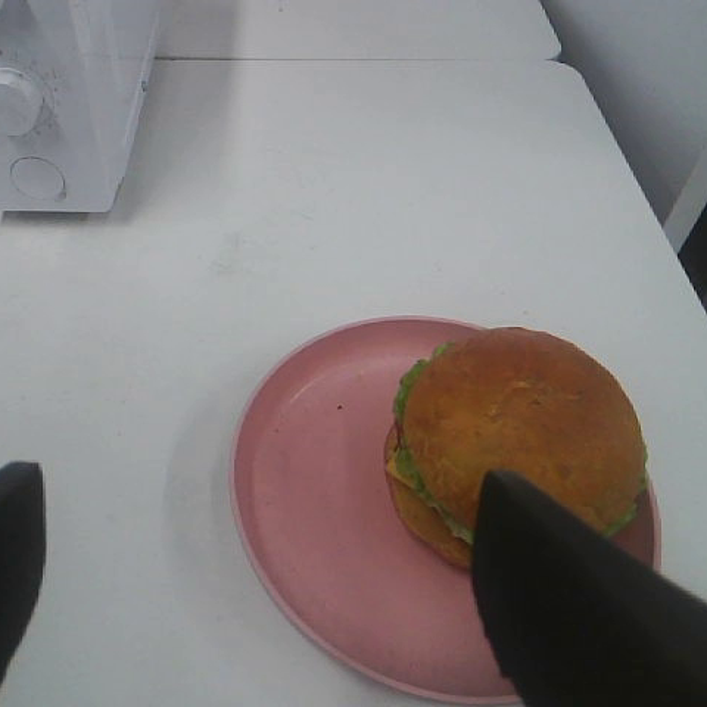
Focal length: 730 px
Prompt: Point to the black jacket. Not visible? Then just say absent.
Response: absent

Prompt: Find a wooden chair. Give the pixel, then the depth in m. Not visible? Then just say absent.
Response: absent

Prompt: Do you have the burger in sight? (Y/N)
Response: Y

